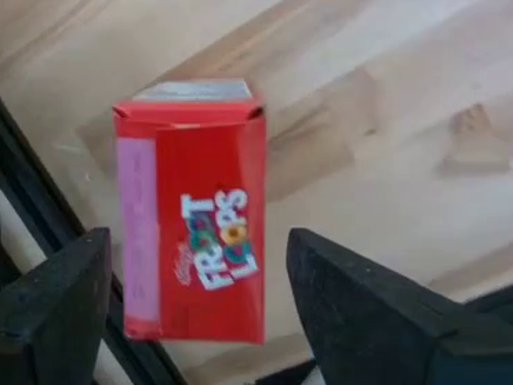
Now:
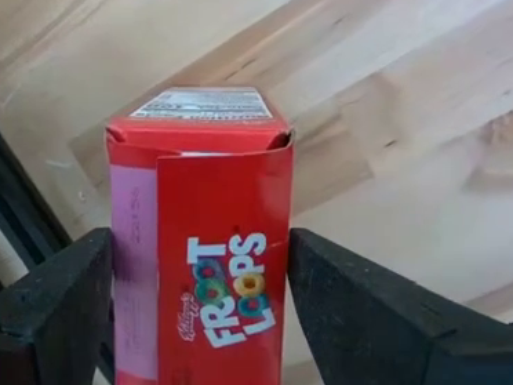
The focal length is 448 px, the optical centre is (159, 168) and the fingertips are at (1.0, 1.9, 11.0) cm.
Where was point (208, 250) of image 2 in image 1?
[198, 205]
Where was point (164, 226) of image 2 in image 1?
[162, 186]
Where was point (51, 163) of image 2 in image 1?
[61, 147]
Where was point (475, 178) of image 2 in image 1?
[445, 164]
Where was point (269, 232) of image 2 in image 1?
[248, 189]
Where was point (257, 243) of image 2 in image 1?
[238, 198]
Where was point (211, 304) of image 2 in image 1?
[203, 251]
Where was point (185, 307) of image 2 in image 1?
[181, 255]
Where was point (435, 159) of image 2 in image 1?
[409, 146]
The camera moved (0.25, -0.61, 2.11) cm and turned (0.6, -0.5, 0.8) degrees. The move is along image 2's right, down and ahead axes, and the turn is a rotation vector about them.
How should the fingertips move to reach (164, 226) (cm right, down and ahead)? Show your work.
Match in image 1: (162, 186)
Lens distortion: small
Without the rotation = (162, 186) rotated by (-0.6, 0.5, -0.8) degrees = (166, 191)
Shift in y = 191 - 226 = -35 px
Pixels from centre = 191 - 168 = 23 px
Depth = (focal length * move down - pixels from centre * move ahead) / shift = (448 * (-0.61) - 23 * 2.11) / (-35) = (-273.28 - 48.53) / (-35) = -321.81 / (-35) = 9.2 cm
Right of the camera = (x - centre x) * depth / focal length = (164 - 159) * 9.2 / 448 = 0.1 cm
Down from the camera = (y - centre y) * depth / focal length = (226 - 168) * 9.2 / 448 = 1.2 cm
From the fingertips = (right, down, depth) - fingertips = (0.1, 1.2, 9.2) - (1.0, 1.9, 11.0) = (-0.9, -0.7, -1.8) cm
Between the fingers? maybe
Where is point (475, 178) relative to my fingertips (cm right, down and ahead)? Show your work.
Match in image 1: (445, 164)
Lens distortion: small
Without the rotation = (445, 164) rotated by (-0.6, 0.5, -0.8) degrees = (450, 165)
Shift in x = 450 - 475 = -25 px
Pixels from centre = 450 - 159 = 291 px
Depth = (focal length * move right - pixels from centre * move ahead) / shift = (448 * 0.25 - 291 * 2.11) / (-25) = (112 - 614.01) / (-25) = -502.01 / (-25) = 20.1 cm
Right of the camera = (x - centre x) * depth / focal length = (475 - 159) * 20.1 / 448 = 14.2 cm
Down from the camera = (y - centre y) * depth / focal length = (178 - 168) * 20.1 / 448 = 0.4 cm
From the fingertips = (right, down, depth) - fingertips = (14.2, 0.4, 20.1) - (1.0, 1.9, 11.0) = (13.2, -1.5, 9.1) cm
Between the fingers? no
